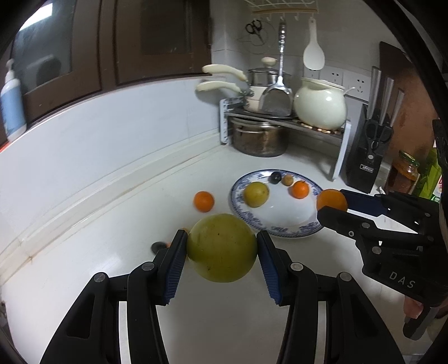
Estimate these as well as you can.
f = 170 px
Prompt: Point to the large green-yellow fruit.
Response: <222, 248>

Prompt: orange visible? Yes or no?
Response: Yes.

